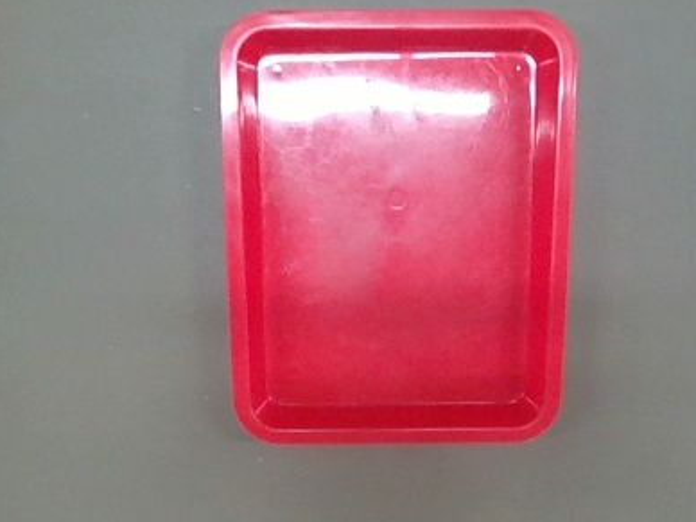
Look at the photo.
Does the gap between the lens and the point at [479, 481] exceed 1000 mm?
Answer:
no
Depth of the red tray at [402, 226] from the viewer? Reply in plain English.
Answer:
565 mm, roughly.
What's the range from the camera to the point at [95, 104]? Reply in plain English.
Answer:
Approximately 561 mm.
